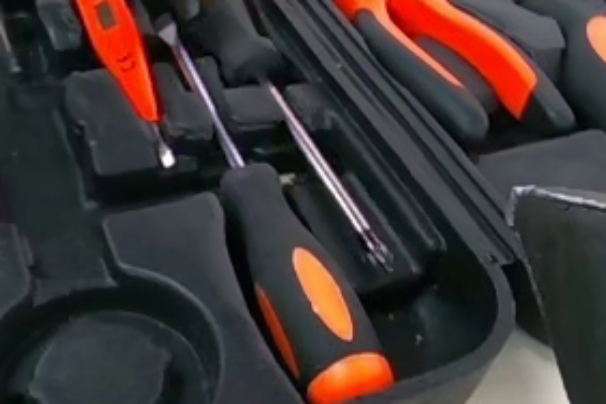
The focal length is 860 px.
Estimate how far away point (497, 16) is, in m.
0.324
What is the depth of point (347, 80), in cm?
28.7
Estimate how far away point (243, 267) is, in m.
0.239
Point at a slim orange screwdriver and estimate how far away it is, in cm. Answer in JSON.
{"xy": [106, 16], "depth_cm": 30.8}
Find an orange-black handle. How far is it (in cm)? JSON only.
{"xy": [316, 319], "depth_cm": 21.7}
